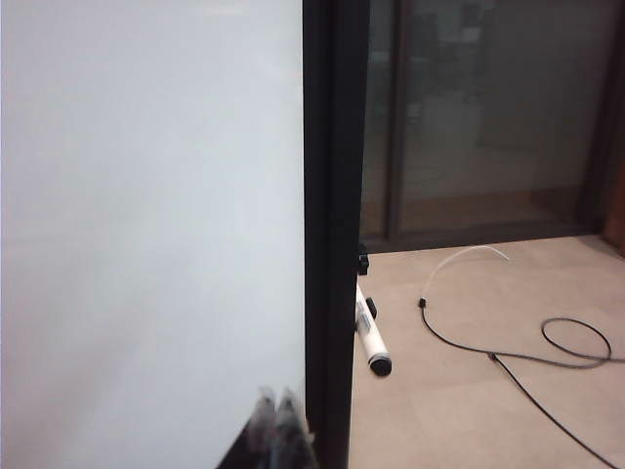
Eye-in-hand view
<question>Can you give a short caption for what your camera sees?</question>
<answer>A pale, glossy panel with a black edge stands in front of a glass wall, with a cable lying on the floor.</answer>
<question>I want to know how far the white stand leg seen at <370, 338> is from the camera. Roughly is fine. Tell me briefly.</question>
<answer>I'd estimate 32cm.</answer>
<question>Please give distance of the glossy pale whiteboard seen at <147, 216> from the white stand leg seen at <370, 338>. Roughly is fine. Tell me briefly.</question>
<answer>That's roughly 18cm.</answer>
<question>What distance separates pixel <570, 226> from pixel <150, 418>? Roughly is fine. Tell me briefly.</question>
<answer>Best guess: 246cm.</answer>
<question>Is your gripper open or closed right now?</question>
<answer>It looks closed or nearly so, as its blurry fingertips are close together.</answer>
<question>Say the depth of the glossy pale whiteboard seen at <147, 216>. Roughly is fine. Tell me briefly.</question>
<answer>Close to 30cm.</answer>
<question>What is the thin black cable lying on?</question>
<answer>The beige floor</answer>
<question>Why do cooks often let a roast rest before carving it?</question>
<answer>Resting helps the meat hold on to its juices, so less runs out when it is cut.</answer>
